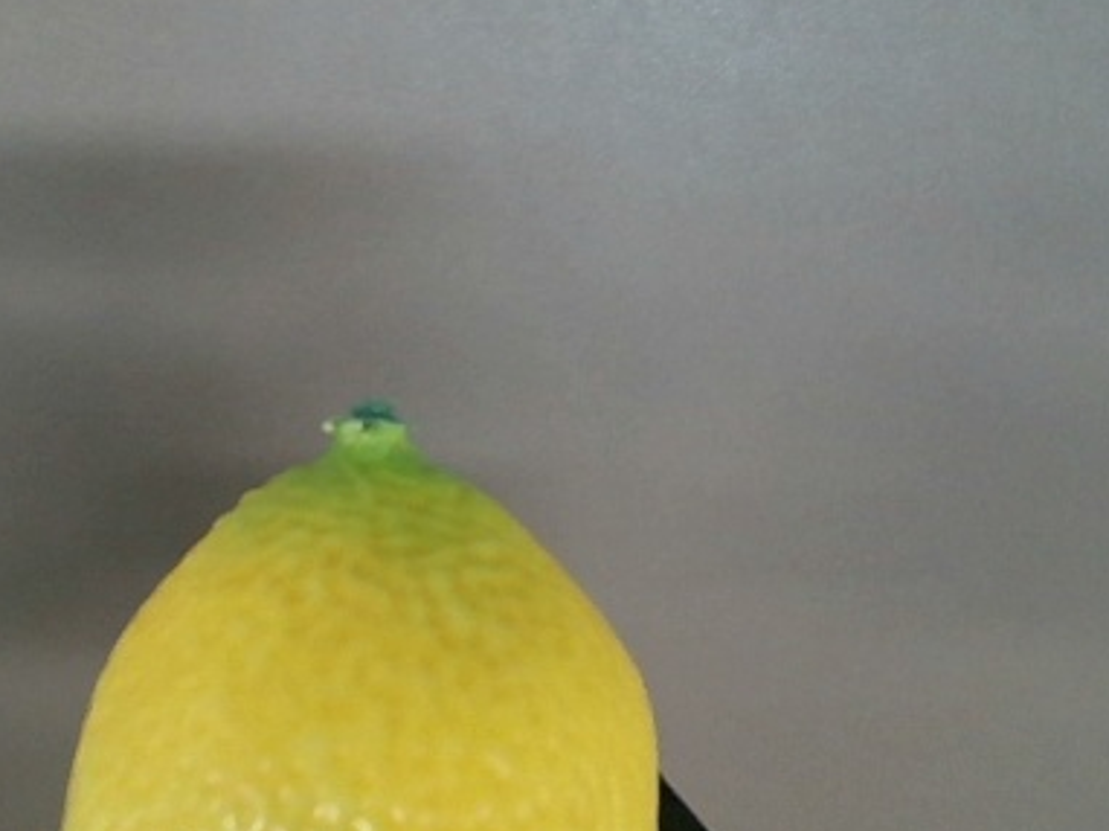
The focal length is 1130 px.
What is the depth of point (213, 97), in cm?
28.1
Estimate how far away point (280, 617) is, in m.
0.098
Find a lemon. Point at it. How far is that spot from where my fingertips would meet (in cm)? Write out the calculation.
Where the fingertips would meet: at (409, 774), depth ~ 16.4 cm
Lemon: at (364, 797), depth ~ 8.8 cm
Forward = object depth - fingertip depth = 8.8 - 16.4 = -7.6 cm
Right of the fingertips ~ 0.1 cm
Down from the fingertips ~ -2.6 cm
Straight-line distance = sqrt(forward**2 + right**2 + down**2) = sqrt((-7.6)**2 + 0.1**2 + (-2.6)**2) = 8.0 cm
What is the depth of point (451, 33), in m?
0.280
